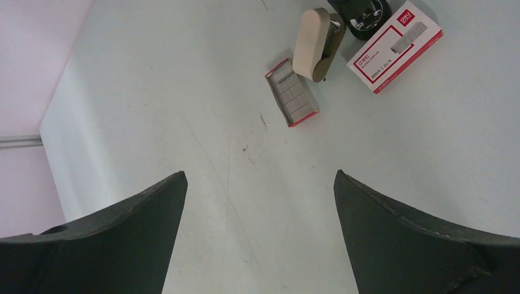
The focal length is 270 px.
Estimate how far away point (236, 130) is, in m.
0.35
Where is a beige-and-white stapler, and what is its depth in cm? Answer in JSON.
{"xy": [322, 24], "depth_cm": 22.4}
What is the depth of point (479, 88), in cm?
20.4
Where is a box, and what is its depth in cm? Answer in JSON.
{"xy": [408, 33], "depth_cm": 21.4}
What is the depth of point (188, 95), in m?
0.40
